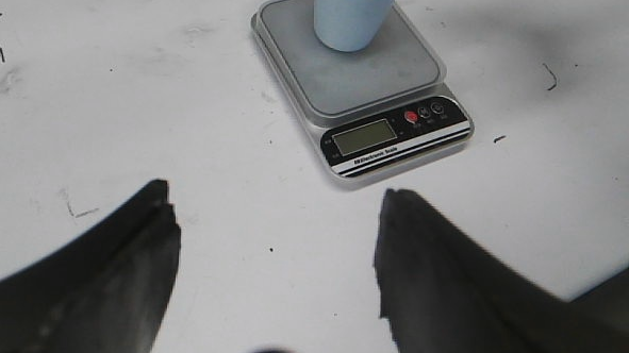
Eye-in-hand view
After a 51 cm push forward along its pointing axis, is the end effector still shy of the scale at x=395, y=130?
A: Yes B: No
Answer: B
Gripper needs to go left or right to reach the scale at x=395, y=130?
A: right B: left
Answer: A
